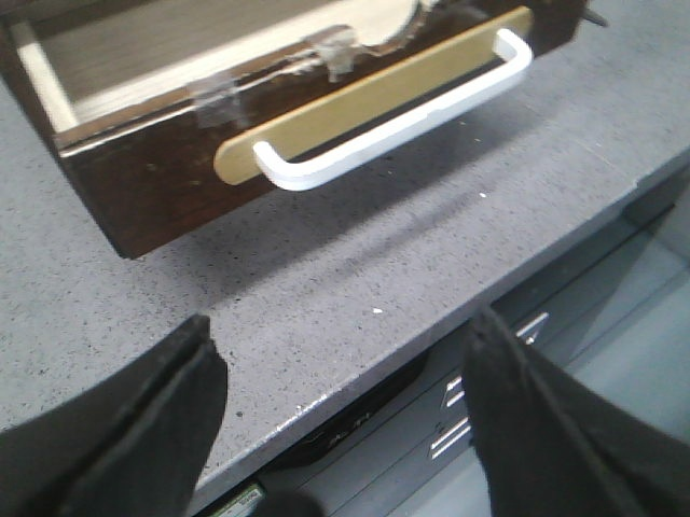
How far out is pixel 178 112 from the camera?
222 millimetres

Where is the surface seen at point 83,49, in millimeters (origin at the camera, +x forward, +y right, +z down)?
(356, -175, -124)

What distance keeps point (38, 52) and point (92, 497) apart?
274 millimetres

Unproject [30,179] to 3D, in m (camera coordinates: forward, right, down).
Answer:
(0.467, -0.276, -0.048)

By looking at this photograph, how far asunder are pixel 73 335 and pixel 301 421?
17.3 centimetres

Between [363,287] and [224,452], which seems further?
[363,287]

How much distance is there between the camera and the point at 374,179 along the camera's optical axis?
0.447 m

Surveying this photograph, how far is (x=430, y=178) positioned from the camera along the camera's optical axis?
1.458 ft

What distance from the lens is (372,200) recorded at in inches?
17.03

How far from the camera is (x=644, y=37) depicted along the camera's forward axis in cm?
54.1

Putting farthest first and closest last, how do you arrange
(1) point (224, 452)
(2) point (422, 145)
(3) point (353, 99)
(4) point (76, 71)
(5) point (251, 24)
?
1. (2) point (422, 145)
2. (5) point (251, 24)
3. (4) point (76, 71)
4. (1) point (224, 452)
5. (3) point (353, 99)

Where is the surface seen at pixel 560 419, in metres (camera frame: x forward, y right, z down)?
(0.077, 0.031, 0.027)

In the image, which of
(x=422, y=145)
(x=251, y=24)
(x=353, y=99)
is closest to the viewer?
(x=353, y=99)

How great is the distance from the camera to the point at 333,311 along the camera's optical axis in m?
0.374

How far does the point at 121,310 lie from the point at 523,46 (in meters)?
0.317

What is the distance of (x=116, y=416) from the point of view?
0.243 feet

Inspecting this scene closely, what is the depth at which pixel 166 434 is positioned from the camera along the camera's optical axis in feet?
0.282

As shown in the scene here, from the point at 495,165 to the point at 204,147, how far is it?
283 mm

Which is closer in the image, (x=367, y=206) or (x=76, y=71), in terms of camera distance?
(x=76, y=71)

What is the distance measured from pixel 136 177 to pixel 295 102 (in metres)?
0.080

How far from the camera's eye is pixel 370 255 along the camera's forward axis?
0.400 metres

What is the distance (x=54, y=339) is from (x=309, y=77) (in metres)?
0.269

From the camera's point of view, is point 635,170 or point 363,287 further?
point 635,170
